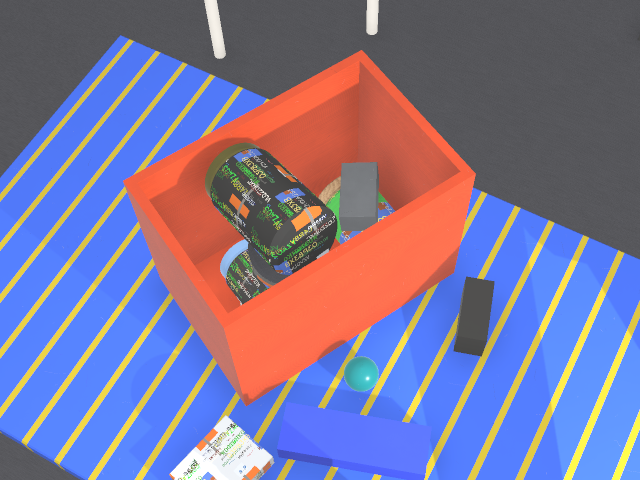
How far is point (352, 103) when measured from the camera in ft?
3.548

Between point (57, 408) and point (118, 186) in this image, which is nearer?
point (57, 408)

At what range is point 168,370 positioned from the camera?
3.561ft

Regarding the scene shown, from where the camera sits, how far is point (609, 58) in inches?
88.53

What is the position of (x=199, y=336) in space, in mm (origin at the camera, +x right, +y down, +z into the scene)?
(-143, 114, 1103)

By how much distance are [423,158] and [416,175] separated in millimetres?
44

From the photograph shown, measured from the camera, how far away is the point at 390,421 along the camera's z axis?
1.017 m

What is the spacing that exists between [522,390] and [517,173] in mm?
1101

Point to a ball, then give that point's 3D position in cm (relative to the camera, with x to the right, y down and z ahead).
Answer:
(361, 373), at (4.6, 14.9, 103.7)

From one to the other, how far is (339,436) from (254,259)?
0.213 m

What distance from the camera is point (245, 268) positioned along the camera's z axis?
106.0 cm

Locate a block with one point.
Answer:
(354, 442)

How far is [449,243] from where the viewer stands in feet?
3.454

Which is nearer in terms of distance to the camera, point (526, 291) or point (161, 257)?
point (161, 257)

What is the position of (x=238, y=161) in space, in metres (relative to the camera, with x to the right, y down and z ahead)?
(-0.085, -0.082, 0.968)

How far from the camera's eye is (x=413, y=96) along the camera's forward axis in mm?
2207

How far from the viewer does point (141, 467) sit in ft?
3.380

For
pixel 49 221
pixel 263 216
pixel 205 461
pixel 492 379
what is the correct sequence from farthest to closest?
pixel 49 221 > pixel 492 379 > pixel 205 461 > pixel 263 216

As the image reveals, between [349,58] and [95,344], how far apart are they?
1.468ft
